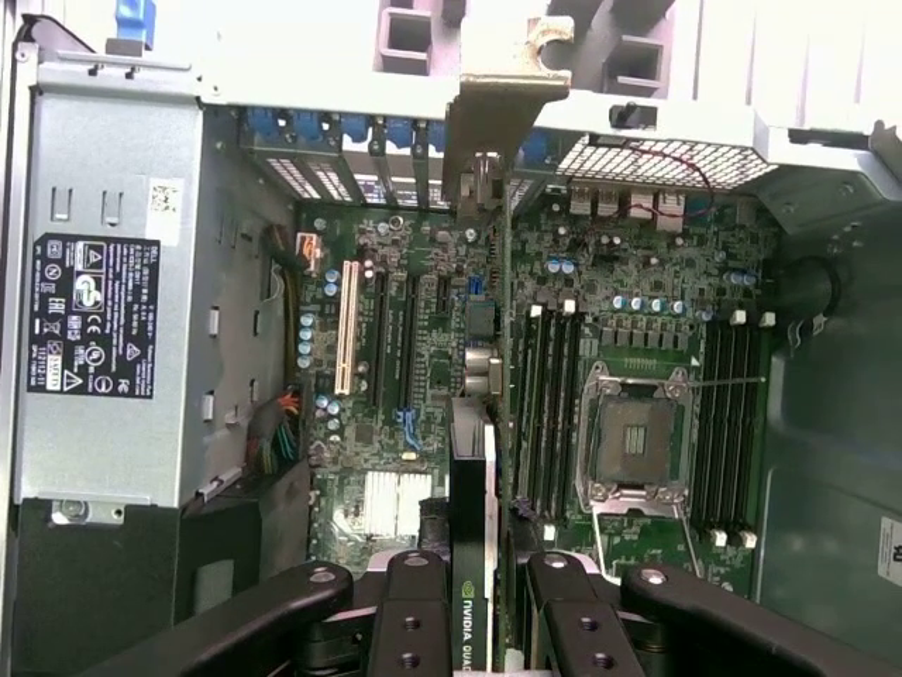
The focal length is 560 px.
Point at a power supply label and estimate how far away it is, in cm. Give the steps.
Pixel: (92, 334)
Endpoints: (89, 394), (98, 237)
Apparent size = √((98 - 89)² + (394 - 237)²) = 157 px
Actual size ≈ 6.4 cm
Depth = focal length · actual size / apparent size = 560 · 6.4 / 157 = 22.8 cm
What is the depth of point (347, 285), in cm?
35.8
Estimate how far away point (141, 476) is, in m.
0.23
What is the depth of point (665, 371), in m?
0.38
